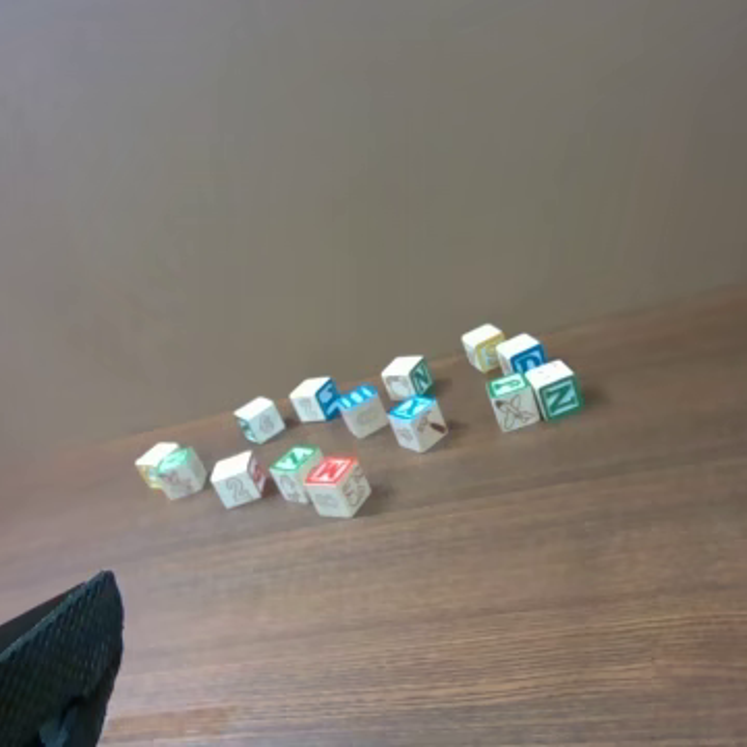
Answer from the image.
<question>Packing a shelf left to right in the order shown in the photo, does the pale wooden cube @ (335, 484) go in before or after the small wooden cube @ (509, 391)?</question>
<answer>before</answer>
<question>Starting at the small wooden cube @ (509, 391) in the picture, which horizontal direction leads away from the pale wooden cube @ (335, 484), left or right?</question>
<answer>right</answer>
